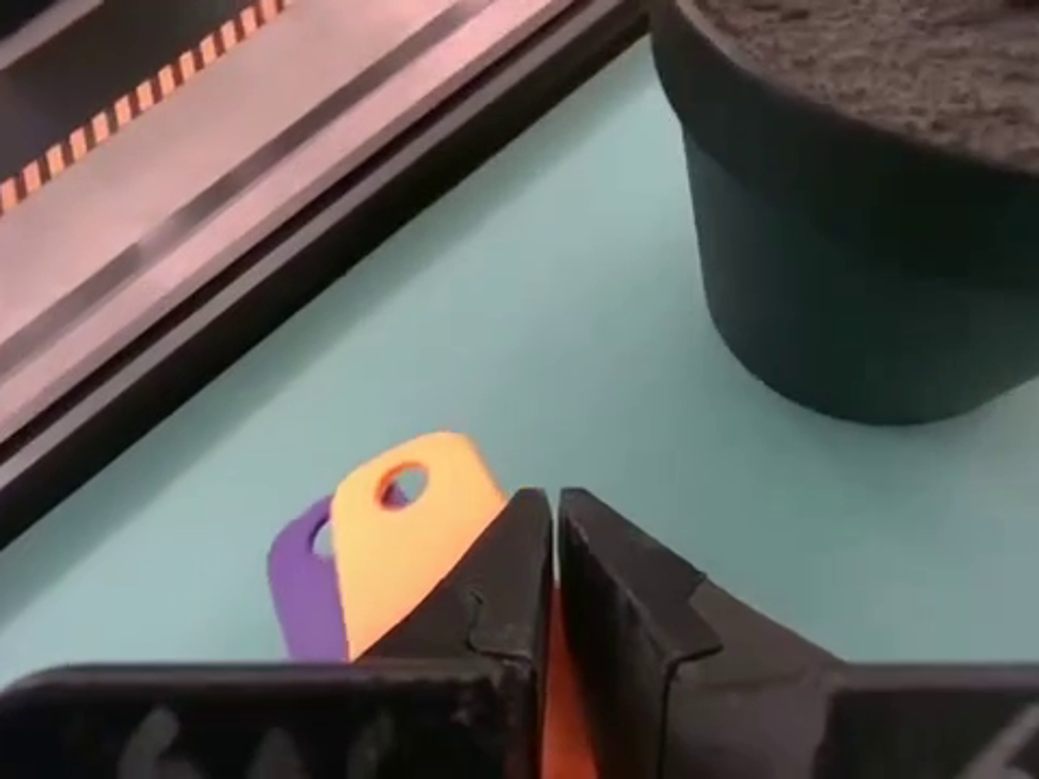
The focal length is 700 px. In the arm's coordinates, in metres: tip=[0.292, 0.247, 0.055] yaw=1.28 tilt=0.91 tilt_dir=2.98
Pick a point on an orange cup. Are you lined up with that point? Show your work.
Orange cup: at (405, 537)
Where the gripper would land if it went straight down: (576, 609)
Gap right in the image ≈ -0.026 m
Gap up in the image ≈ 0.000 m
Image right, in the arm's axes = (cos(yaw), sin(yaw)) = (cos(1.28), sin(1.28)) = (0.287, 0.958)
Image up, in the arm's axes = (-sin(yaw), cos(yaw)) = (-0.958, 0.287)
Move = gap right × image right + gap up × image up = -0.026 × (0.287, 0.958) + 0.000 × (-0.958, 0.287) = (-0.007, -0.025) m
Goal = tip + move = (0.292, 0.247) + (-0.007, -0.025) = (0.285, 0.222) m
Distance to move = √((-0.007)² + (-0.025)²) = 0.026 m
Lined up (within 0.02 m)? 0.026 ≥ 0.02, so no
